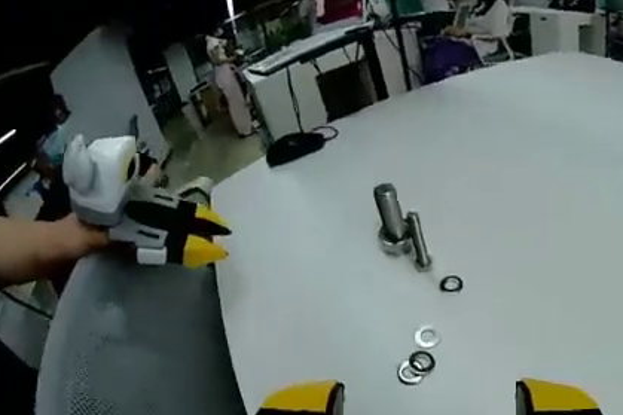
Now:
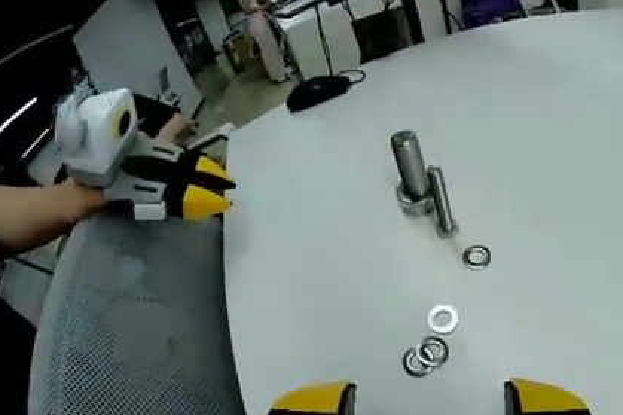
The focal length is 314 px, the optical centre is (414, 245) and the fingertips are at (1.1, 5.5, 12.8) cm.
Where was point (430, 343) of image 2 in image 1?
[419, 356]
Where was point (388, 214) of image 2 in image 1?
[370, 255]
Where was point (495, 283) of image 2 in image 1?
[473, 306]
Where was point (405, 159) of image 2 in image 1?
[386, 207]
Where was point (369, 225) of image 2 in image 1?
[355, 265]
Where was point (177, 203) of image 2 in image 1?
[178, 250]
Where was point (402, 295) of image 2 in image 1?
[390, 320]
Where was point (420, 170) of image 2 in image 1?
[398, 216]
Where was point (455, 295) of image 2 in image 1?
[436, 317]
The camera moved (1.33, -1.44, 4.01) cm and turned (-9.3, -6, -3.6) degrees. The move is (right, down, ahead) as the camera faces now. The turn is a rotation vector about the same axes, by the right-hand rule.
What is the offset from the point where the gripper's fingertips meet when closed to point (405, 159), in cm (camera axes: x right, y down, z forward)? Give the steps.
Match in image 1: (386, 207)
Lens distortion: small
Corrected for the turn = (386, 207) rotated by (9.3, 6, 3.6) degrees = (423, 153)
Disparity in x = 423 - 405 = 18 px
Pixels from centre = 423 - 414 = 9 px
Depth = (focal length * move right - pixels from centre * move ahead) / disparity = (314 * 1.33 - 9 * 4.01) / 18 = (417.62 - 36.09) / 18 = 381.53 / 18 = 21.2 cm
Right of the camera: about -0.7 cm
Down from the camera: about -6.0 cm
From the fingertips = (right, down, depth) - fingertips = (-0.7, -6.0, 21.2) - (1.1, 5.5, 12.8) = (-1.8, -11.5, 8.4) cm
Between the fingers? no
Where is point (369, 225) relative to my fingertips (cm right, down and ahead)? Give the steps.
Match in image 1: (355, 265)
Lens distortion: small
Corrected for the turn = (355, 265) rotated by (9.3, 6, 3.6) degrees = (389, 211)
Disparity in x = 389 - 369 = 20 px
Pixels from centre = 389 - 414 = -25 px
Depth = (focal length * move right - pixels from centre * move ahead) / disparity = (314 * 1.33 - (-25) * 4.01) / 20 = (417.62 - (-100.25)) / 20 = 517.87 / 20 = 25.9 cm
Right of the camera = (x - centre x) * depth / focal length = (369 - 414) * 25.9 / 314 = -3.7 cm
Down from the camera = (y - centre y) * depth / focal length = (225 - 245) * 25.9 / 314 = -1.6 cm
From the fingertips = (right, down, depth) - fingertips = (-3.7, -1.6, 25.9) - (1.1, 5.5, 12.8) = (-4.8, -7.1, 13.1) cm
Between the fingers? no
